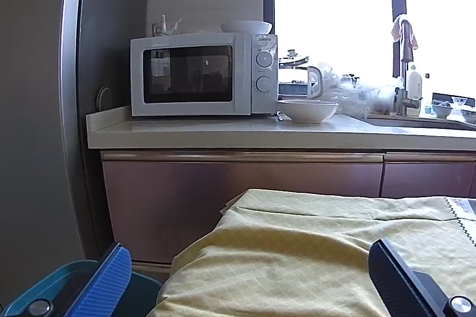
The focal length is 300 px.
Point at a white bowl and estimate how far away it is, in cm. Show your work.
Position in the image: (302, 110)
Endpoints: (279, 111), (335, 111)
Size in pixels = 335 − 279 = 56 px
Physical size ≈ 16.4 cm
Distance = focal length × physical size / size in pixels = 300 × 16.4 / 56 = 87.9 cm
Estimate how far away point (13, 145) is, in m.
0.574
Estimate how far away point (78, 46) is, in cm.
60.5
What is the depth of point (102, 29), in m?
0.722
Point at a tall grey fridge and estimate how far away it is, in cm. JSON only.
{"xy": [30, 4], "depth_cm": 49.2}
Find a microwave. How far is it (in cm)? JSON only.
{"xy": [201, 74], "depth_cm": 83.7}
